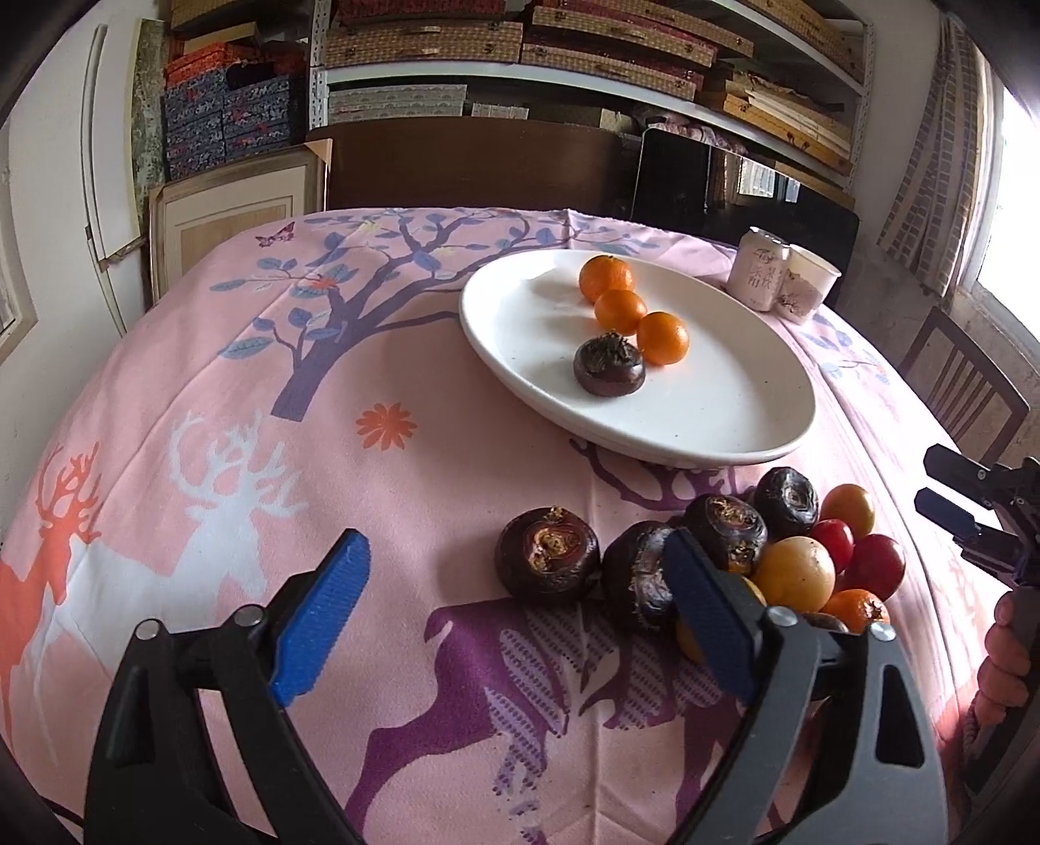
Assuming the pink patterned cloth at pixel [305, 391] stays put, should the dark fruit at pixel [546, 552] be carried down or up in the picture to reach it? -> Up
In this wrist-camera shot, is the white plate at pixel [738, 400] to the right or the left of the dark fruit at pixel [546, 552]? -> Right
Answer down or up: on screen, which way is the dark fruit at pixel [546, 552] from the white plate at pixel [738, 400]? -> Down
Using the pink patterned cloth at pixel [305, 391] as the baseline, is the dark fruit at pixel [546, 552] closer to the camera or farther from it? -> Closer
